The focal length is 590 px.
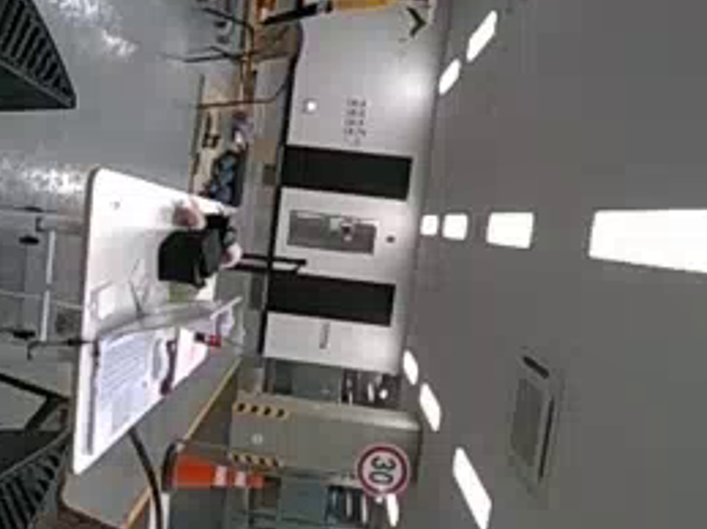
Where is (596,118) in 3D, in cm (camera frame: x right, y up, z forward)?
(150.4, 91.5, 388.4)

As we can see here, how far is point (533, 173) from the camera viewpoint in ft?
15.926

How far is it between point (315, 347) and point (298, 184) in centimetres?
249.9

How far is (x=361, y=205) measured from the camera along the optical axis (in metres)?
9.070

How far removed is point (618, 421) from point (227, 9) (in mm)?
4116

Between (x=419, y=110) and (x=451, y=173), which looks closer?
(x=451, y=173)

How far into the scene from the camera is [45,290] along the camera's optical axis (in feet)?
7.095

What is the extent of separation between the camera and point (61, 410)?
1.558 meters

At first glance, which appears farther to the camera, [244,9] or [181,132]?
[244,9]

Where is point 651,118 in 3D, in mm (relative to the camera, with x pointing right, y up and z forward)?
(1525, 756, 3236)

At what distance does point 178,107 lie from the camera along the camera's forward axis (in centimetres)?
391.5

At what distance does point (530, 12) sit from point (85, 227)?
5284 millimetres

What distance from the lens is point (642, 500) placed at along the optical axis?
2877 millimetres

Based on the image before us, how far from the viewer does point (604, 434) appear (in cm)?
329.4

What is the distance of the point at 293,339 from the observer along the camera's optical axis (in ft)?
29.297

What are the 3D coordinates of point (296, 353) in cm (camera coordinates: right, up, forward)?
(-88.8, -134.9, 893.2)

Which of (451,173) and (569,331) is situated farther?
(451,173)

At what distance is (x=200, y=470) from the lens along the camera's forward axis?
4.692m

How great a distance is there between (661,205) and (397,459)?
308.3 cm

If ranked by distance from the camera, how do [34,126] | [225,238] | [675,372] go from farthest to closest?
[675,372] → [34,126] → [225,238]

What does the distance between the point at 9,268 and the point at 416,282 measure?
24.552 feet

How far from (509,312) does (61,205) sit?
3664 millimetres

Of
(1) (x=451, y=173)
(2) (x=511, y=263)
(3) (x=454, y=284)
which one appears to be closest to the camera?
(2) (x=511, y=263)
